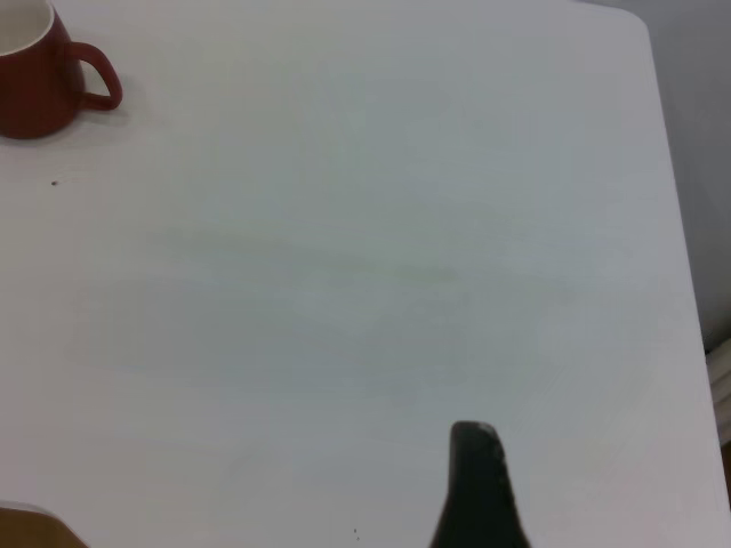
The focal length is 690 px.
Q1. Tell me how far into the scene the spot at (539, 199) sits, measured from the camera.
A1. 0.549 m

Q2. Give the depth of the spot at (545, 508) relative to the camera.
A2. 0.427 m

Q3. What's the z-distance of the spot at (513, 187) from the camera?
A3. 0.552 m

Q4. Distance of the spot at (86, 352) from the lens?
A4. 0.450 m

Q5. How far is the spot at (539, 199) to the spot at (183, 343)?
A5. 0.293 m

